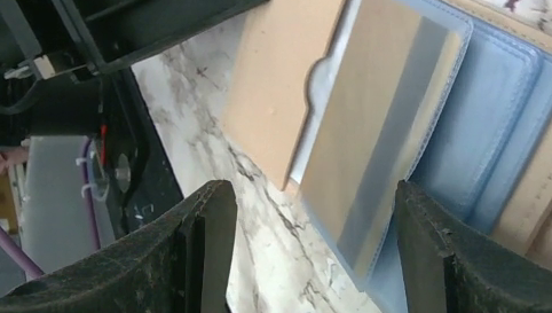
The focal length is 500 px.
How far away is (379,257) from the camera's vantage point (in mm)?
165

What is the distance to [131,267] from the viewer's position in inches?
3.39

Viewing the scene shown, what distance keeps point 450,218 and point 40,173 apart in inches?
29.43

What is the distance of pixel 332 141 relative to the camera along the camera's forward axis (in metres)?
0.18

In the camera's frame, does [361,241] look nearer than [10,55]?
Yes

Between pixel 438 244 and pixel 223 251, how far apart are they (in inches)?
2.50

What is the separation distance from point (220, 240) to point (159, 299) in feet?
0.14

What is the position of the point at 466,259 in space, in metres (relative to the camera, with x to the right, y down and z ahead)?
(0.033, 0.018, 0.083)

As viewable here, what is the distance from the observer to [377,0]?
16.1 centimetres

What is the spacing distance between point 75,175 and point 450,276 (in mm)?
570

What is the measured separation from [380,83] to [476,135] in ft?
0.13

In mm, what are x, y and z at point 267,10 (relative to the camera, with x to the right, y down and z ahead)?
(-3, -65, 221)

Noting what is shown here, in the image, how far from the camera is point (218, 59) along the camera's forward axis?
277 mm

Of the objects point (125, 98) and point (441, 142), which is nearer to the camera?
point (441, 142)

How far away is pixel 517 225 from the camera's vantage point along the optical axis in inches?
4.88

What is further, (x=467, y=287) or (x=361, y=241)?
(x=361, y=241)

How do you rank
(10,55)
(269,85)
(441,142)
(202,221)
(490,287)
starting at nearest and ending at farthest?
1. (490,287)
2. (202,221)
3. (441,142)
4. (269,85)
5. (10,55)

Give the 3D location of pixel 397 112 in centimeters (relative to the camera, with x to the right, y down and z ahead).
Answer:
(3.8, -1.4, 15.2)

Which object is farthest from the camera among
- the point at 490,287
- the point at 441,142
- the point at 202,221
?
the point at 441,142

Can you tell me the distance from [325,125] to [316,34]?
0.04m

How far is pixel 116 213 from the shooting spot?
432 millimetres

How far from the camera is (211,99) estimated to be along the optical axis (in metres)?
0.29

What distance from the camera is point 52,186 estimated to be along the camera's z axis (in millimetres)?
693
